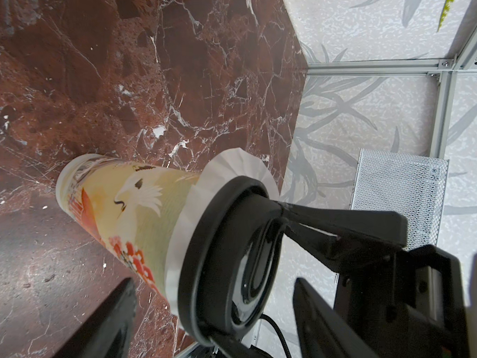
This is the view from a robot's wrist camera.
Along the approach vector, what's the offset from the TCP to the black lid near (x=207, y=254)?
Approximately 1.9 cm
